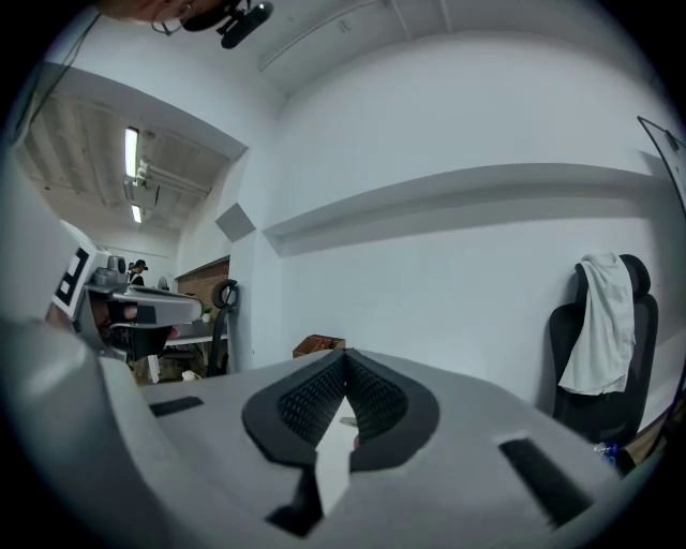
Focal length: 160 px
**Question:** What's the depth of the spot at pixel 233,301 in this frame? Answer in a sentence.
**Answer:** It's about 35.1 inches away.

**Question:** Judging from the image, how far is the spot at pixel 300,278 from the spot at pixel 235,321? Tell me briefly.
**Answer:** Roughly 21.5 inches in a straight line.

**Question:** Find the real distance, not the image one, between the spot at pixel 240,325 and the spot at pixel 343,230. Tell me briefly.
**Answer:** roughly 33.4 inches

